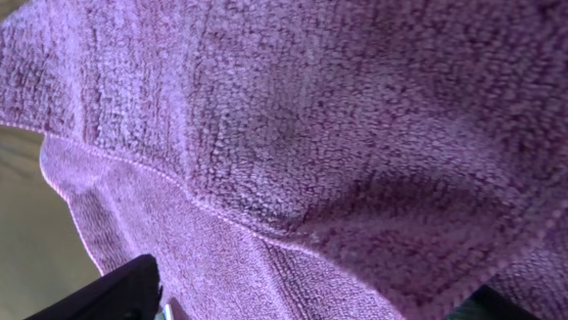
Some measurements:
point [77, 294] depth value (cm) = 7
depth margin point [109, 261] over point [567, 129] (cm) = 13
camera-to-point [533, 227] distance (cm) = 7
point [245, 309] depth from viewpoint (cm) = 16
